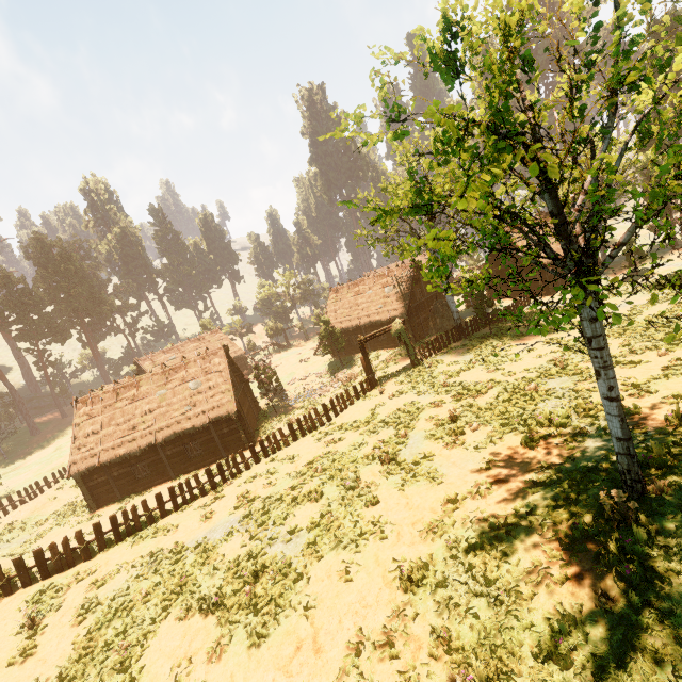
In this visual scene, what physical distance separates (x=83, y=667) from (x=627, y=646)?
1360cm

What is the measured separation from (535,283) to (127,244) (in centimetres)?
8168

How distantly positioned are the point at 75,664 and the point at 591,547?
1427 centimetres

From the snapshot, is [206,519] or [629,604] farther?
[206,519]

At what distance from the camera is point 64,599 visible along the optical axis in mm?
12438

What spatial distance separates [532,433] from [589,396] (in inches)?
112

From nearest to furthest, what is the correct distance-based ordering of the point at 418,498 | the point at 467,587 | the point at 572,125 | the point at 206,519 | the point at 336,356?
the point at 467,587
the point at 418,498
the point at 206,519
the point at 336,356
the point at 572,125

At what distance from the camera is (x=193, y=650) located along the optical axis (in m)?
9.12

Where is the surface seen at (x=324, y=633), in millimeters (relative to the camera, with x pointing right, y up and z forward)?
(-392, -6950, 8102)

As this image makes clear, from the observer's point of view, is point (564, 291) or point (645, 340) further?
point (645, 340)

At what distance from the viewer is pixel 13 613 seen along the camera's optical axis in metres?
12.2

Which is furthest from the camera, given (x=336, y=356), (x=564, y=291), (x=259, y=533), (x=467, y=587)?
(x=336, y=356)

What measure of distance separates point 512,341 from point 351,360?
19.2m

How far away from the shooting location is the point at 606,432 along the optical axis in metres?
10.1

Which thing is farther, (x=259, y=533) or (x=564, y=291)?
(x=259, y=533)

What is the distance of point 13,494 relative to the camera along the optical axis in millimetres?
31359

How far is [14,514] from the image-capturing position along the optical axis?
1061 inches

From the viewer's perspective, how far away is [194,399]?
26.3m

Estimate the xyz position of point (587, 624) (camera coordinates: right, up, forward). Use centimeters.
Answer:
(411, -473, 568)

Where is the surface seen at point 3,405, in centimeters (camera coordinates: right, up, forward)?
(-5650, -1080, 5712)

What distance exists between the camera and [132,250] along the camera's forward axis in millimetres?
77688

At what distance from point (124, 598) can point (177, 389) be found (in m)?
17.0

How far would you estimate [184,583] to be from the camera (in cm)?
1148
